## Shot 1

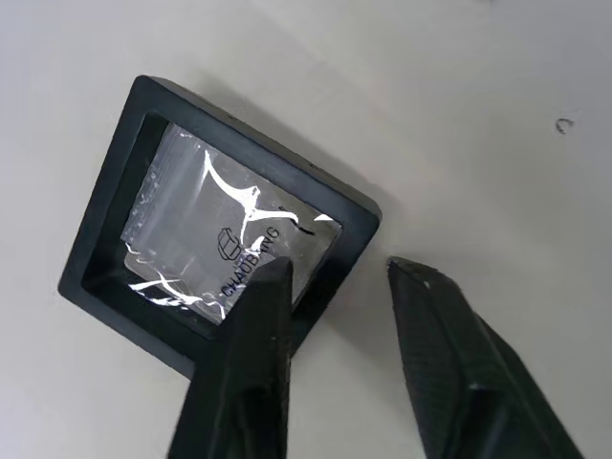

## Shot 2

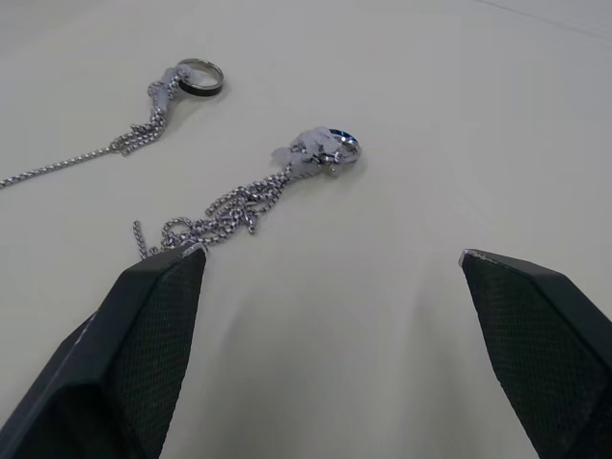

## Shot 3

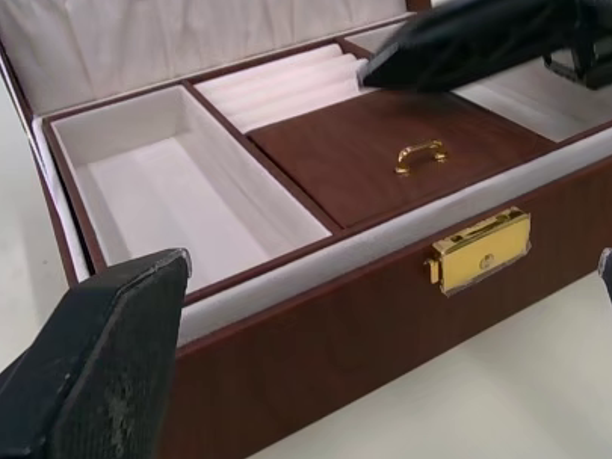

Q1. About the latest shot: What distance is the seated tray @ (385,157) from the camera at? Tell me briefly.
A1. 19.7 centimeters.

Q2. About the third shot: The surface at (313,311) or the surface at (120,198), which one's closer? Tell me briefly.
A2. Looks like the surface at (313,311).

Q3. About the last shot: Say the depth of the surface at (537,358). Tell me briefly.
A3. The surface at (537,358) sits about 19.5 centimeters away.

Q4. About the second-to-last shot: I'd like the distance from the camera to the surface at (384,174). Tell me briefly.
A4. Around 15.4 centimeters.

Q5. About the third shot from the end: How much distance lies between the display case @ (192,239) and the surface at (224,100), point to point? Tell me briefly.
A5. roughly 4.0 centimeters

